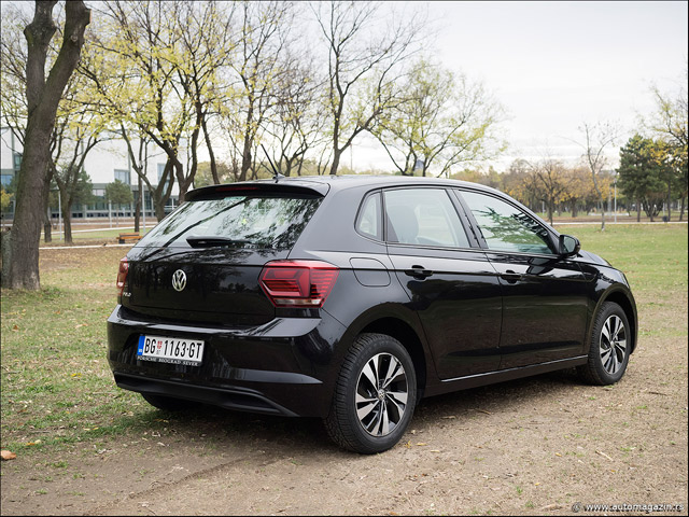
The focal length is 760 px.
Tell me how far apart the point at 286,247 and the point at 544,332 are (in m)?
2.45

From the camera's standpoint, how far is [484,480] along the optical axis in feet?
13.2

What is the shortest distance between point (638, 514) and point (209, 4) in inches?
1002

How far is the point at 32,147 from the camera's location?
504 inches

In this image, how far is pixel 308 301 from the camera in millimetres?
4129

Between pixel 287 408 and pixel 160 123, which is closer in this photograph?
pixel 287 408

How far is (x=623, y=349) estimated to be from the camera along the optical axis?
6707mm

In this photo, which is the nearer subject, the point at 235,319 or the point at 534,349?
the point at 235,319

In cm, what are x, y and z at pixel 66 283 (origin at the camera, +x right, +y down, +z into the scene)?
(-613, 56, 1673)

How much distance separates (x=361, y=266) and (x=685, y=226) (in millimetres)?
48765

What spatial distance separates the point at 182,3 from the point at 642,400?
2326 cm

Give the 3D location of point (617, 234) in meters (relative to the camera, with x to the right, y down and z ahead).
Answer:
(14.72, -1.31, 41.00)

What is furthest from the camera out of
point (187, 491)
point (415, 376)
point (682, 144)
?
point (682, 144)

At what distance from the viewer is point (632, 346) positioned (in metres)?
6.81

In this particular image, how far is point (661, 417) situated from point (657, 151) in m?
39.2

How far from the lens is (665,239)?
3391 centimetres

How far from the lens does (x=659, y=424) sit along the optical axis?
17.1 ft

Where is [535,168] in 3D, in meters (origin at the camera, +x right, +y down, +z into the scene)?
(18.23, -8.58, 72.50)

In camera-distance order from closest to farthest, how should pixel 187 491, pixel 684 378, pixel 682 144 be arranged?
pixel 187 491
pixel 684 378
pixel 682 144

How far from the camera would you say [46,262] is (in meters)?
23.5

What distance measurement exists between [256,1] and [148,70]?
528 centimetres

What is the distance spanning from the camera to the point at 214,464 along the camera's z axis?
4.26 m

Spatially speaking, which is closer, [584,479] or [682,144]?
[584,479]
